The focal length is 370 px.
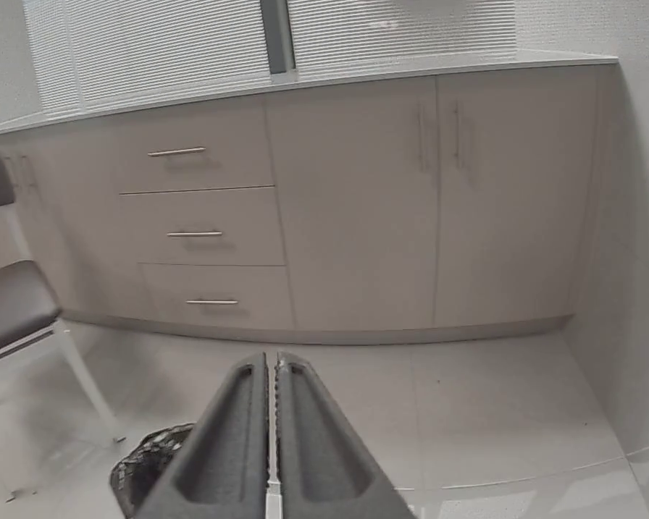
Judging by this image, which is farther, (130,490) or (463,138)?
(463,138)

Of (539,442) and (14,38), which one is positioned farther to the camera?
(14,38)

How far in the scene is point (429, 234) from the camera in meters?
0.90

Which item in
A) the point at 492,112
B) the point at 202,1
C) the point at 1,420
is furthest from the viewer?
the point at 202,1

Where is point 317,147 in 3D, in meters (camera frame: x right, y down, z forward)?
(-0.012, -0.246, 0.809)

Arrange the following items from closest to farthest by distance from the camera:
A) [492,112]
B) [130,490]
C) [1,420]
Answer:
[130,490]
[492,112]
[1,420]

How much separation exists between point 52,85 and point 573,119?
1.94m

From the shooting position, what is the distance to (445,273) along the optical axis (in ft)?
3.15

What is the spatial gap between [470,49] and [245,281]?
3.311 ft

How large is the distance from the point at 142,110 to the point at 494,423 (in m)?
1.16

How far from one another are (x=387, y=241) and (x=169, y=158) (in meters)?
0.57

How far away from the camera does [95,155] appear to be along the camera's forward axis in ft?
2.84

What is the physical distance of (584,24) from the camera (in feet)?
3.19

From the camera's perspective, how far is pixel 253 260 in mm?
990

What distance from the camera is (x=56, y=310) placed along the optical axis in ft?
2.21

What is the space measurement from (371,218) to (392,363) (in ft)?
1.54

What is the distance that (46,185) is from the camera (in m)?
0.94

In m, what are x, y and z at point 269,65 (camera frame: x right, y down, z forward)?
(-0.172, -0.632, 1.113)

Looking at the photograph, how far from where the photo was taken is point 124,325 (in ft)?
4.23

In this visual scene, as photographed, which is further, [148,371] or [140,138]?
[148,371]

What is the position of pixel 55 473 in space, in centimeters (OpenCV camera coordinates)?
(-64.9, 59.5, 78.5)

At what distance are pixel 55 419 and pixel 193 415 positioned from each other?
425mm

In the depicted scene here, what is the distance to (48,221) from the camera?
100.7cm
